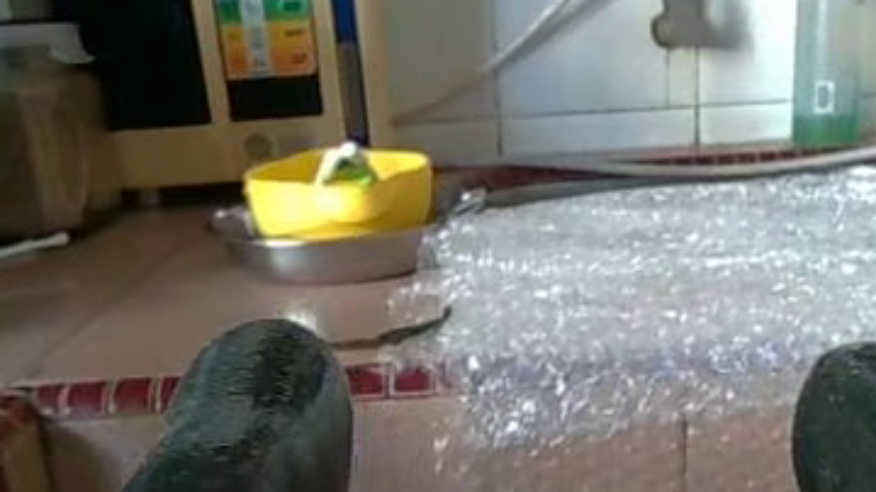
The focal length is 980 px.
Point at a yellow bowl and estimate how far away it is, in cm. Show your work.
Position in the image: (293, 205)
Edge pixels: (246, 196), (431, 196)
Span in the image = 431 - 246 = 185 px
Actual span ≈ 10.4 cm
Distance = focal length * actual span / span in the image = 980 * 10.4 / 185 = 55.1 cm
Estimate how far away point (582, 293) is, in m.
0.44
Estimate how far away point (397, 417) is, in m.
0.41
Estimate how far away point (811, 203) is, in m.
0.51
